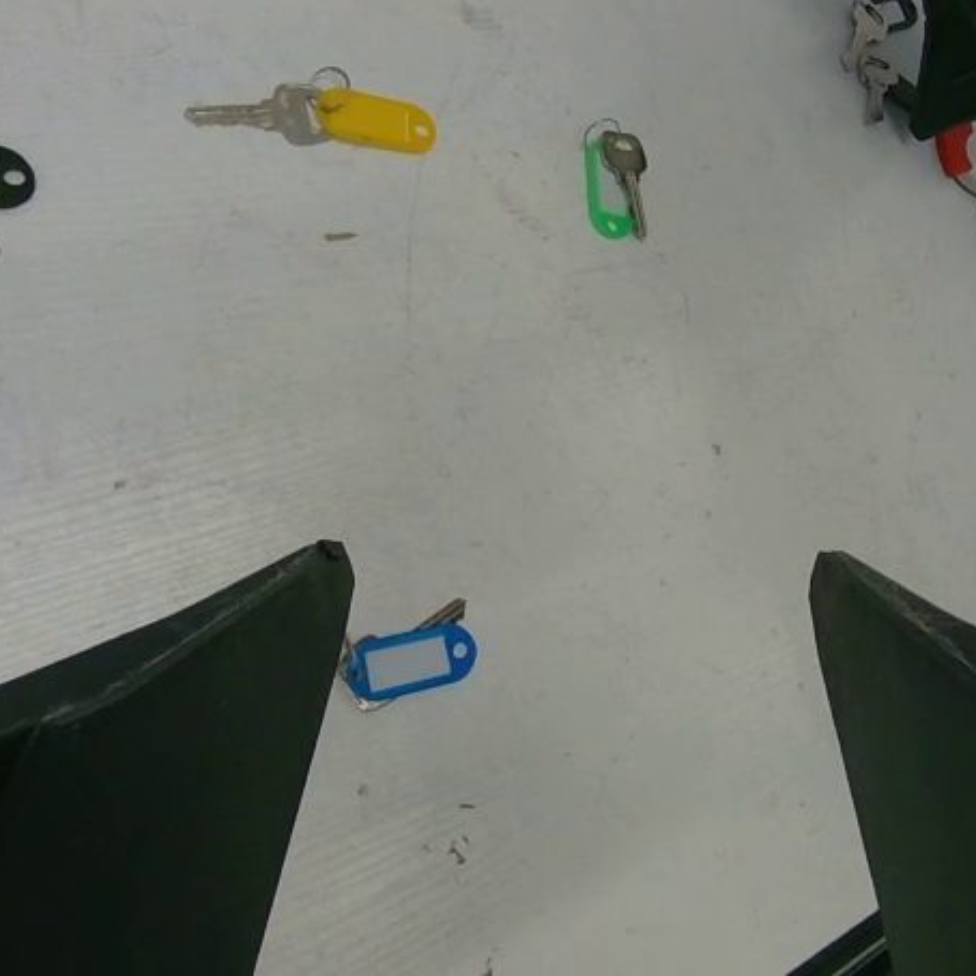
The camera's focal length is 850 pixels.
Query: Where along the depth axis is the small silver metal key located at [286, 115], counting from the camera in meters? Return JSON.
Result: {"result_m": 0.331}
Query: By how much, and which way, is the small silver metal key located at [286, 115] off to the side of the gripper in meters? Return JSON. Count right as positive.
Result: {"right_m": -0.124}
